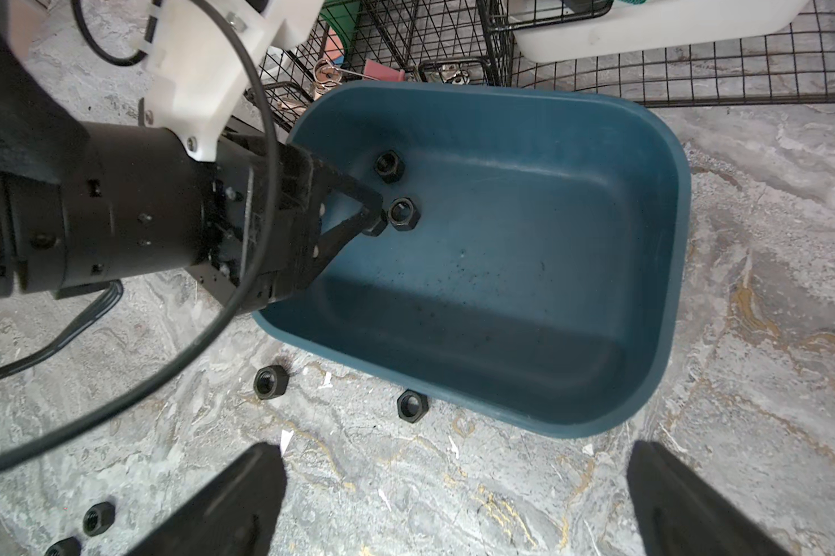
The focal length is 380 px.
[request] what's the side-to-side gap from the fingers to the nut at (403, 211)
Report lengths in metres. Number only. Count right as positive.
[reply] -0.046
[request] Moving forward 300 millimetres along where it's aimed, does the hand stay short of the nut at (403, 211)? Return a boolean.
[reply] False
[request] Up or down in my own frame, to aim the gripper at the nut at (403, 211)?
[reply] down
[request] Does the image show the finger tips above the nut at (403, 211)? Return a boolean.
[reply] False
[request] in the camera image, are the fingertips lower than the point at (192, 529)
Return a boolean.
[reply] False
